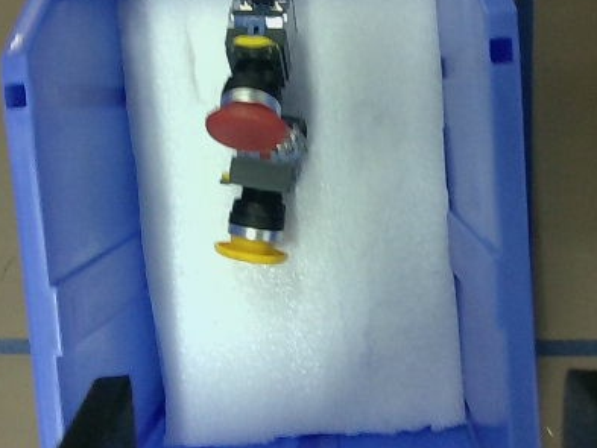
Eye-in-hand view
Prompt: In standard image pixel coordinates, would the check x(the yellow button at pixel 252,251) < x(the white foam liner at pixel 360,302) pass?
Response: yes

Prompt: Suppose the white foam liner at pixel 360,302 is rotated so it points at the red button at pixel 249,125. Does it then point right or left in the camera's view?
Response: left

